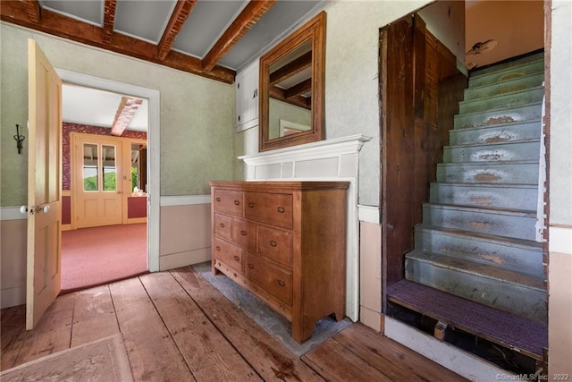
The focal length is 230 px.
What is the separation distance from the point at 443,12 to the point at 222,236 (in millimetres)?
3372

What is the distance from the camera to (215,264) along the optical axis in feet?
8.36

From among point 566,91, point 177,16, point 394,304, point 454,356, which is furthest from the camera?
point 177,16

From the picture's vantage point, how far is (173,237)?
9.34 ft

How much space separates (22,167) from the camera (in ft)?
6.75

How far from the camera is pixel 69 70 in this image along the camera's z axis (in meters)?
2.26

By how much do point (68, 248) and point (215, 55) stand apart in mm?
3820

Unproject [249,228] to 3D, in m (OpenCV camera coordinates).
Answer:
(-0.31, 0.32, 1.98)

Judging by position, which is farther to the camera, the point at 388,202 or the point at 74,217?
the point at 74,217

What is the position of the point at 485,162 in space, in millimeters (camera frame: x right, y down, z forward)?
(1780, -255, 2076)

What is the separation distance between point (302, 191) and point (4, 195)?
8.45ft

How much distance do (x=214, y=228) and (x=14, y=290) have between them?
172 cm

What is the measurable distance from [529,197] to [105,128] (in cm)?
790

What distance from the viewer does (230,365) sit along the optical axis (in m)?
1.37

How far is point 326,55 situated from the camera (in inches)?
78.2

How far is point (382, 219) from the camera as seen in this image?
165cm

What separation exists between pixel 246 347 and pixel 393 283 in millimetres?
1139

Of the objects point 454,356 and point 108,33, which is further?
point 108,33

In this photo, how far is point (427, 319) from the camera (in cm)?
162

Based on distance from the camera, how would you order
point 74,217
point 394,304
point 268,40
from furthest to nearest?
point 74,217, point 268,40, point 394,304

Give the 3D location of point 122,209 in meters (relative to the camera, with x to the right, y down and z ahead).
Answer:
(-4.27, 0.49, 6.11)

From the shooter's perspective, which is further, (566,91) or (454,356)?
(454,356)

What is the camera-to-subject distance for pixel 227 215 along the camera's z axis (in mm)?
2291
